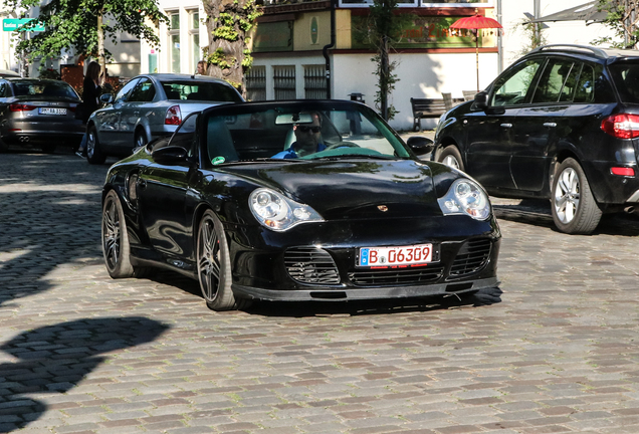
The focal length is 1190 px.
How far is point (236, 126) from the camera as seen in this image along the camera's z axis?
26.9 feet

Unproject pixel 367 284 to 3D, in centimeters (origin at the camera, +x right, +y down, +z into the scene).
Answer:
(28, 40, 702)

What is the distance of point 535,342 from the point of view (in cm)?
654

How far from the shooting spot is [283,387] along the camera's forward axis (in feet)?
18.2

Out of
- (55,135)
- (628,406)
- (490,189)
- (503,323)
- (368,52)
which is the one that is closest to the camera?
(628,406)

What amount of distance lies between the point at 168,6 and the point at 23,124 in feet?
62.8

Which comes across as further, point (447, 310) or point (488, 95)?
point (488, 95)

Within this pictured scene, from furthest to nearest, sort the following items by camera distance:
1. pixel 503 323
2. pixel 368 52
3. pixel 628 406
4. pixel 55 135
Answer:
pixel 368 52
pixel 55 135
pixel 503 323
pixel 628 406

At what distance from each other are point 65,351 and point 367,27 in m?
26.5

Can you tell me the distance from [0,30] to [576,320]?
6964 cm

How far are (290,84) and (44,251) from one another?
25074 mm

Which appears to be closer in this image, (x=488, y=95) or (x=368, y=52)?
(x=488, y=95)

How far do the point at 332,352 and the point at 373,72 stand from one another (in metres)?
26.3

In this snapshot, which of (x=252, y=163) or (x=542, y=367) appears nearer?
(x=542, y=367)

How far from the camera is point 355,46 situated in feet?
106

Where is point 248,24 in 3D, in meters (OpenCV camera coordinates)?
(-1.42, -3.86, 23.91)

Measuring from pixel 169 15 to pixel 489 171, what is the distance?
32831 mm

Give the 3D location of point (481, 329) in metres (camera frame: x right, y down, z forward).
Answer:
(0.94, 0.65, 6.93)

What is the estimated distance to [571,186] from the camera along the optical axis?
11.6 m

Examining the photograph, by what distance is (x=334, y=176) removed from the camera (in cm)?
750

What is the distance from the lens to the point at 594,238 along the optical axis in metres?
11.4

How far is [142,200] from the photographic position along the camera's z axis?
28.7ft

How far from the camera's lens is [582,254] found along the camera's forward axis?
10.2 m
